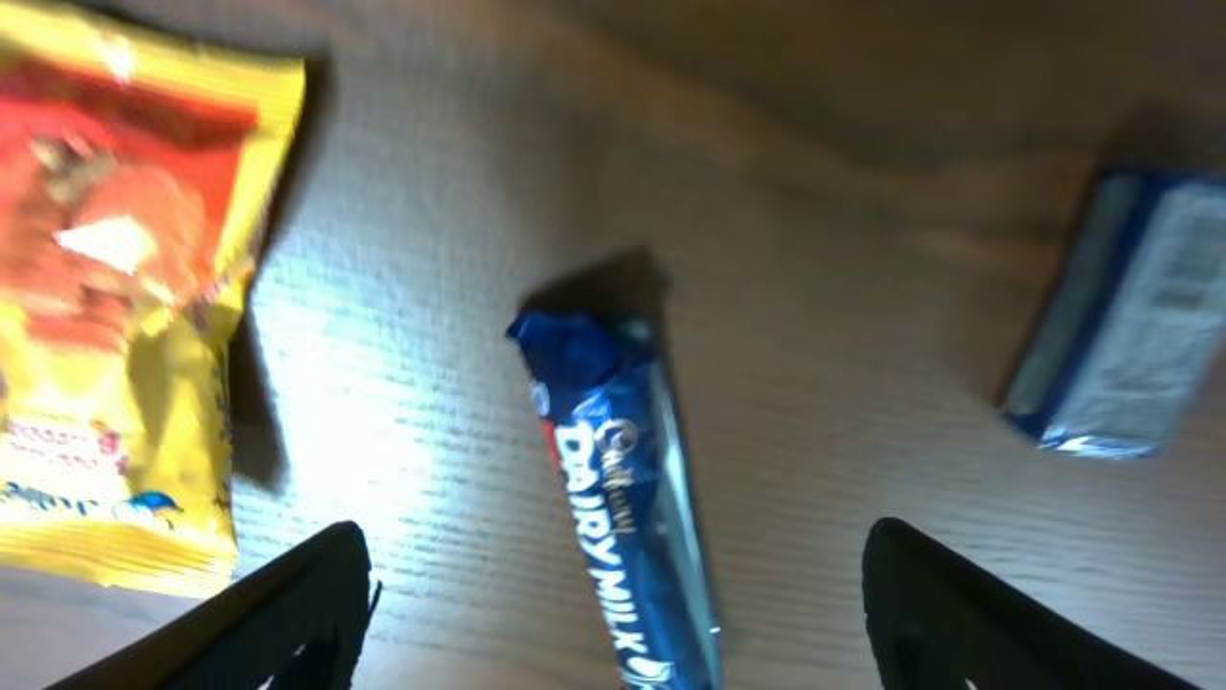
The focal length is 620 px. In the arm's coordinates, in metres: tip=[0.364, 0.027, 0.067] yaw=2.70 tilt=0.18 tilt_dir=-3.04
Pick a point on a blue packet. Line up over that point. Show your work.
Blue packet: pixel (602, 391)
Going straight down, the gripper lands at: (571, 411)
Offset right in the image ~ 0.007 m
Offset up in the image ~ 0.006 m
Image right, in the arm's axes = (cos(yaw), sin(yaw)) = (cos(2.70), sin(2.70)) = (-0.904, 0.427)
Image up, in the arm's axes = (-sin(yaw), cos(yaw)) = (-0.427, -0.904)
Move = offset right * image right + offset up * image up = 0.007 * (-0.904, 0.427) + 0.006 * (-0.427, -0.904) = (-0.009, -0.002) m
Goal = tip + move = (0.364, 0.027) + (-0.009, -0.002) = (0.355, 0.025) m
Distance to move = sqrt((-0.009)**2 + (-0.002)**2) = 0.009 m
Lined up before the move (within 0.02 m)? 0.009 < 0.02, so yes
